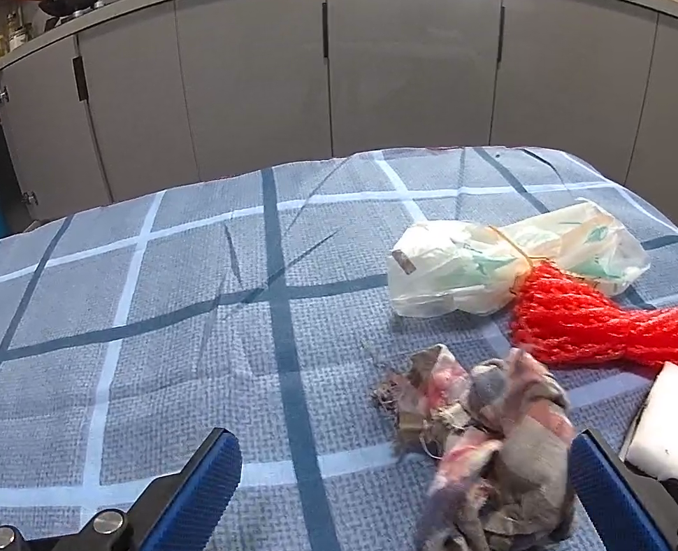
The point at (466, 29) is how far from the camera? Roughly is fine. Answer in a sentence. The z-distance from the camera to the point at (466, 29) is 90 centimetres.
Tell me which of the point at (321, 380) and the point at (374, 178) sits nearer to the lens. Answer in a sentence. Of the point at (374, 178) and the point at (321, 380), the one nearer the lens is the point at (321, 380).
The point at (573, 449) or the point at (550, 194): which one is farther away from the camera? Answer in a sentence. When the point at (573, 449) and the point at (550, 194) are compared by camera distance, the farther is the point at (550, 194).
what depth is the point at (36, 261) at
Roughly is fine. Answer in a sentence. The point at (36, 261) is at a depth of 31 centimetres.
